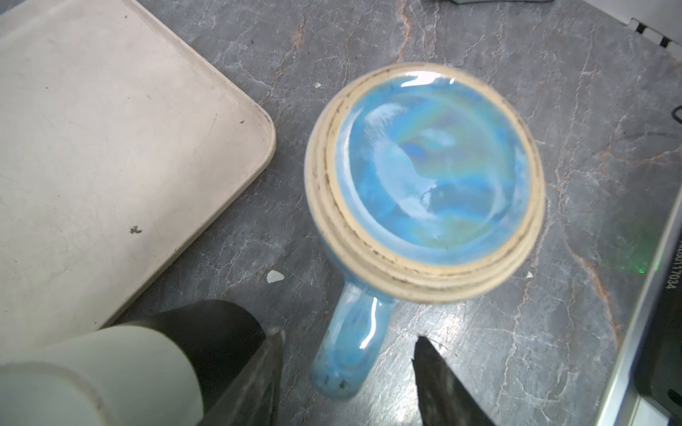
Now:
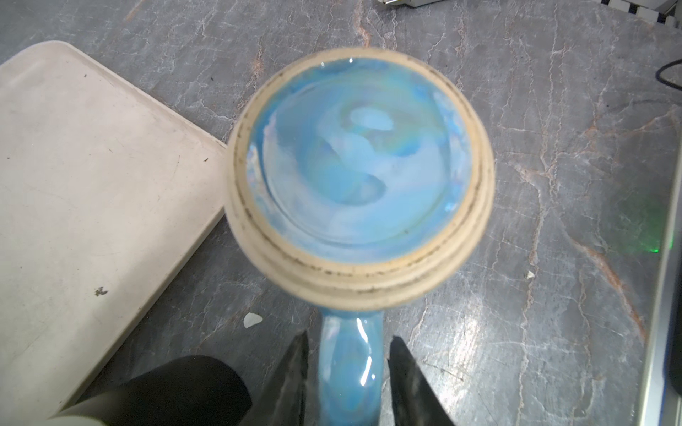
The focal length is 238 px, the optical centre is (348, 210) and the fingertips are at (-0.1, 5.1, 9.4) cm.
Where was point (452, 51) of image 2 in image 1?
[488, 54]
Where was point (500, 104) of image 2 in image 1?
[526, 114]
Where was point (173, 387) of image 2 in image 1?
[200, 324]
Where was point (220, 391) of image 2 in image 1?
[245, 332]
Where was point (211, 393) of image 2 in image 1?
[234, 334]
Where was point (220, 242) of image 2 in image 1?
[250, 202]
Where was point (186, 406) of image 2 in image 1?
[211, 342]
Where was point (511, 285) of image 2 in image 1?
[511, 281]
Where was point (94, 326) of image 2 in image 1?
[128, 260]
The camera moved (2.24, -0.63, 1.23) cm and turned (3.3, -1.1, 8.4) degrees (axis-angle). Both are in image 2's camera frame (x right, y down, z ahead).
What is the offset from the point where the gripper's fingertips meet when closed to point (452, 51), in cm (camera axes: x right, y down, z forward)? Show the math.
In image 1: (488, 54)
Lens distortion: small, but non-square pixels can throw off triangulation
Depth by eye ~ 23.5 cm
Right of the camera ~ 10.2 cm
Down from the camera ~ -14.7 cm
From the fingertips = (right, down, depth) - fingertips = (10.2, -14.7, 23.5) - (-0.1, 5.1, 9.4) = (10.3, -19.8, 14.1) cm
Between the fingers? no
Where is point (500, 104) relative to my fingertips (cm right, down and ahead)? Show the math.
In image 1: (526, 114)
Lens distortion: small, but non-square pixels can throw off triangulation
Depth by eye ~ 21.3 cm
Right of the camera ~ 13.5 cm
Down from the camera ~ -8.9 cm
From the fingertips = (right, down, depth) - fingertips = (13.5, -8.9, 21.3) - (-0.1, 5.1, 9.4) = (13.6, -14.0, 11.9) cm
Between the fingers? no
